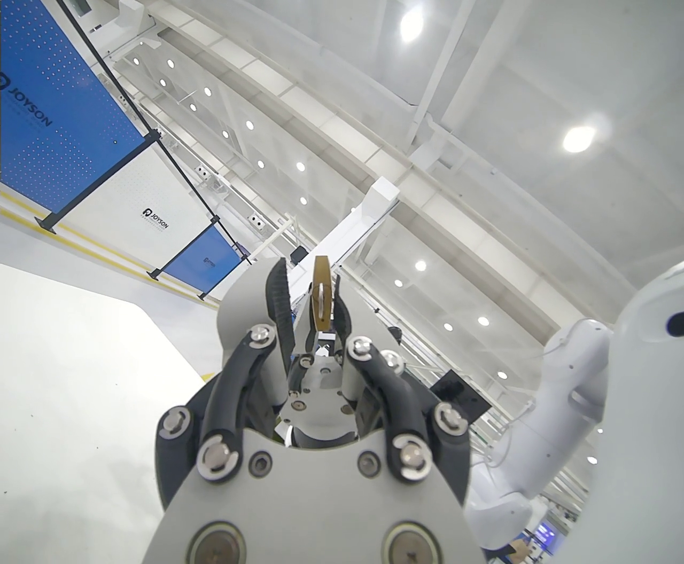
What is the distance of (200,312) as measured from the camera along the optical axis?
364.8cm

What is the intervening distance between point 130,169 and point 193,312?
187.0 centimetres

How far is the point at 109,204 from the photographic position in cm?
214.2

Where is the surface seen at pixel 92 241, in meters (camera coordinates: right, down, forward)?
(-2.149, -0.405, 2.254)

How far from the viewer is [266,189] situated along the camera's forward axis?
251.96 inches

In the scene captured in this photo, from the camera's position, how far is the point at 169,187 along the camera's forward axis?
2.50m

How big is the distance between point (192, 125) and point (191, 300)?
5.17 m

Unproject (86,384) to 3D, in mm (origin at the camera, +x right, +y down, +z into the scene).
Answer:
(-308, 129, 311)

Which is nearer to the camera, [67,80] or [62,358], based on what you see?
[62,358]

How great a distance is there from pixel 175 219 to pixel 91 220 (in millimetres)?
844

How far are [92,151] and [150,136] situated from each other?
1.487ft

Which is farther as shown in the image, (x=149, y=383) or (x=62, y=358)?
(x=149, y=383)

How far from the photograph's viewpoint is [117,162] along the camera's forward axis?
1.95 meters

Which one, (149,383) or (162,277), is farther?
(162,277)

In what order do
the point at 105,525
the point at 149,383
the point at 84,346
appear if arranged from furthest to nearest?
the point at 149,383 > the point at 84,346 > the point at 105,525

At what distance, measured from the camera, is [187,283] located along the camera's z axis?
12.817ft

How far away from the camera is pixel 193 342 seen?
2599 millimetres

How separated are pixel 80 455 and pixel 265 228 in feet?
20.67

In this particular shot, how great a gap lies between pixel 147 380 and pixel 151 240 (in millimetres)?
2963

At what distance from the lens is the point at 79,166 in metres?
1.75

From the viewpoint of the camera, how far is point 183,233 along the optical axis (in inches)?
122.70

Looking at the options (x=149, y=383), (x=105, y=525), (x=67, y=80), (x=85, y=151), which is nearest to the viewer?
(x=105, y=525)

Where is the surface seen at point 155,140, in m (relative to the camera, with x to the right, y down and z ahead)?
(-1.422, -1.216, 2.062)
